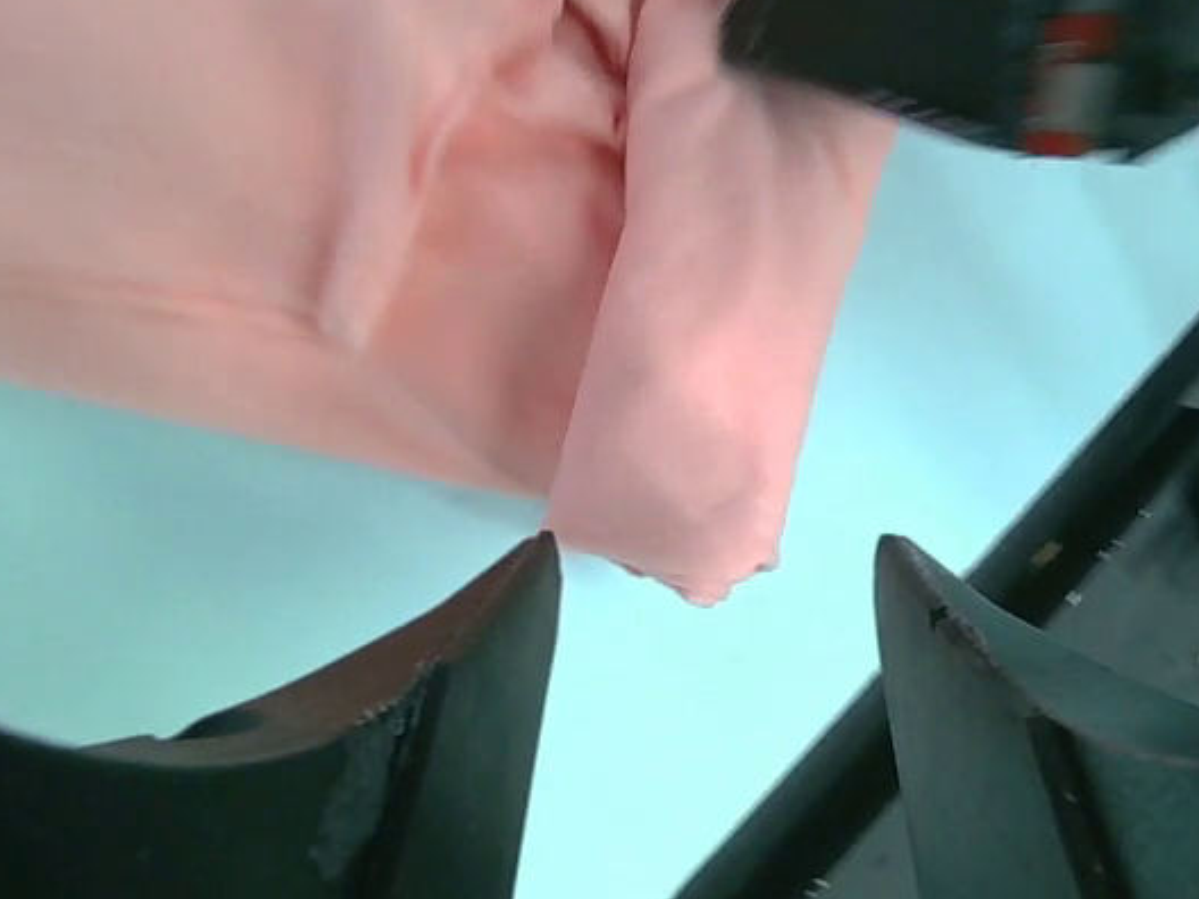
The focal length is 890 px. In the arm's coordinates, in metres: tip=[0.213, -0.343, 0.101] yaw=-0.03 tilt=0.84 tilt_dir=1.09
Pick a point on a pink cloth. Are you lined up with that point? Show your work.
Pink cloth: pixel (407, 185)
Going straight down, the gripper lands at: (624, 508)
Gap right in the picture: about -0.037 m
Gap up in the picture: about 0.070 m
Picture right, in the arm's axes = (cos(yaw), sin(yaw)) = (cos(-0.03), sin(-0.03)) = (1.000, -0.030)
Picture up, in the arm's axes = (-sin(yaw), cos(yaw)) = (0.030, 1.000)
Move = gap right * picture right + gap up * picture up = -0.037 * (1.000, -0.030) + 0.070 * (0.030, 1.000) = (-0.035, 0.071) m
Target = tip + move = (0.213, -0.343) + (-0.035, 0.071) = (0.178, -0.272) m
Distance to move = sqrt((-0.035)^2 + 0.071^2) = 0.079 m
Lined up (within 0.02 m)? 0.079 >= 0.02, so no
